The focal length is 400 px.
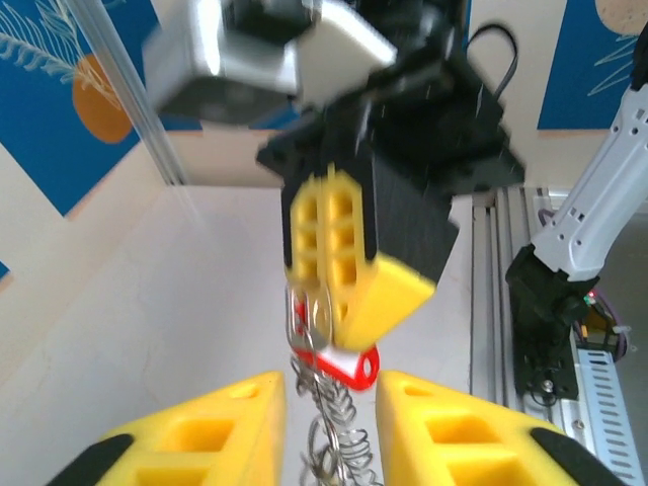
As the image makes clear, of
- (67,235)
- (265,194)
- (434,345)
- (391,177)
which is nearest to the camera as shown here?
(391,177)

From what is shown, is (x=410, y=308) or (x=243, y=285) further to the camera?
(x=243, y=285)

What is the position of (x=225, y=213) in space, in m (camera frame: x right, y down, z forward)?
(-0.213, -0.063, 0.853)

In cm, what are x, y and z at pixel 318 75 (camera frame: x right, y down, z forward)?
(-0.2, -6.2, 14.8)

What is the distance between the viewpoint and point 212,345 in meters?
0.623

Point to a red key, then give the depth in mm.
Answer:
(339, 365), 143 mm

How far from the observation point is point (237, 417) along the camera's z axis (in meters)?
0.071

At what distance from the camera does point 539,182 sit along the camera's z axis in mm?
744

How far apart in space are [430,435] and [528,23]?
0.666 m

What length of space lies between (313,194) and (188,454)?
0.361ft

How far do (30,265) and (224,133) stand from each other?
434 mm

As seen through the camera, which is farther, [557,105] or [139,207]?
[139,207]

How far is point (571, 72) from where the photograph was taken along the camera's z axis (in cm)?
59.6

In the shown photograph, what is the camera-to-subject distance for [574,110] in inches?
25.00

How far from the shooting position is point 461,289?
24.58 inches

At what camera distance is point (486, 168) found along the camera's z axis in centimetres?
15.5

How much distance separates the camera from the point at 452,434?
73 mm

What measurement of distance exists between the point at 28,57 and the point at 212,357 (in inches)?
22.10
